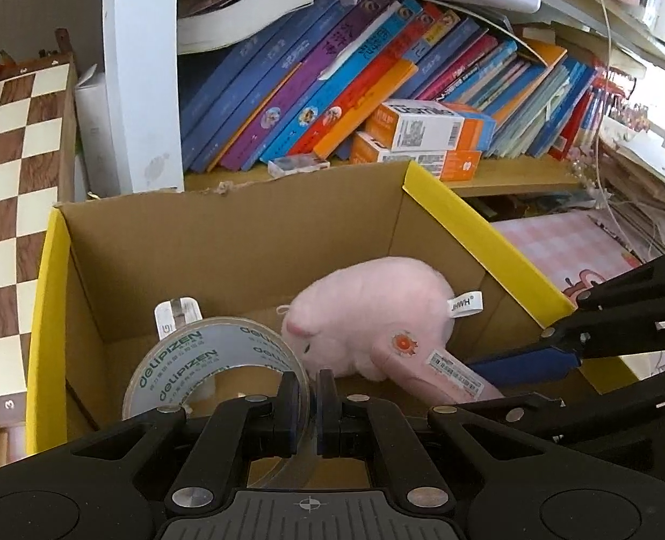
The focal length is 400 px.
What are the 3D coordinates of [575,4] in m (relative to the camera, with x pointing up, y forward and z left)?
(0.389, 0.406, -0.358)

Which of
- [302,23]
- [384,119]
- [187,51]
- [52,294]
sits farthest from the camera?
[384,119]

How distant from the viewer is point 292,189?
0.815 feet

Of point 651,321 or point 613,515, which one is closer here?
point 613,515

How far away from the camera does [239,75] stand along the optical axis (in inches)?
13.10

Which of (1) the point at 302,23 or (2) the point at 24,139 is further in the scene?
(1) the point at 302,23

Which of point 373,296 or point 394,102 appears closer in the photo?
point 373,296

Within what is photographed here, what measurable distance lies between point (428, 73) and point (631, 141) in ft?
1.541

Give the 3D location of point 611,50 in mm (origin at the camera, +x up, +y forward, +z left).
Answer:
(380, 487, -484)

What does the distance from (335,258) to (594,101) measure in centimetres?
60.2

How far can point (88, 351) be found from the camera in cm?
19.7

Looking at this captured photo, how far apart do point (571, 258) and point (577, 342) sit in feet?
1.199

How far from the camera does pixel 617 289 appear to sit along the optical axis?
0.466ft

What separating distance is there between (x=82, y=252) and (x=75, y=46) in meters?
0.371

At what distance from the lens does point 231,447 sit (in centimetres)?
7.4

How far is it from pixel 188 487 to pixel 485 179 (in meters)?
0.498

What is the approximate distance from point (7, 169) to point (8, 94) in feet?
0.271

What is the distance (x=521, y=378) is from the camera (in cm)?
16.0

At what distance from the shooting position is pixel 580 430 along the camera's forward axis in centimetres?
9.7

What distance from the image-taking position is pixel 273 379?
255mm

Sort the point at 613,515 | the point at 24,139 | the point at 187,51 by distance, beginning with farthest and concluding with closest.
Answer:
the point at 187,51, the point at 24,139, the point at 613,515

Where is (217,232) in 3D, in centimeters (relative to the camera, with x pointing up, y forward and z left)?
(2.4, 24.2, 7.1)

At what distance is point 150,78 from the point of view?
0.722 ft
